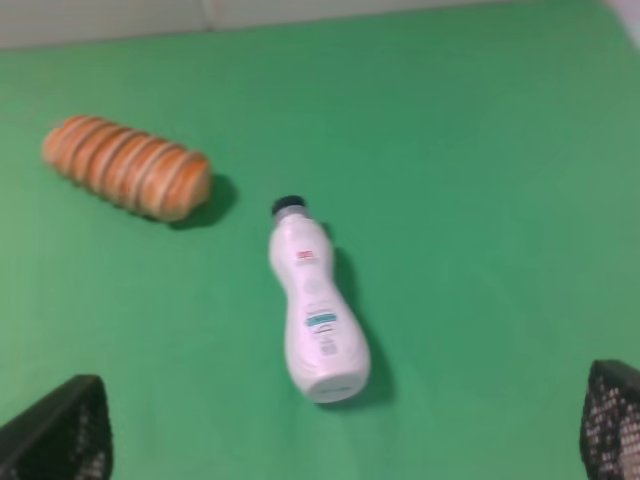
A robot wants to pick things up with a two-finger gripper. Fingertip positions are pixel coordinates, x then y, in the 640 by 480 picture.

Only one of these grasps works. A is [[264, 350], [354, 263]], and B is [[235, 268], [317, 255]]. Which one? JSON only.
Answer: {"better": "A", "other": "finger_hits_object"}

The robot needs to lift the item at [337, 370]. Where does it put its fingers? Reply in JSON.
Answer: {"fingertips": [[267, 305], [353, 290]]}

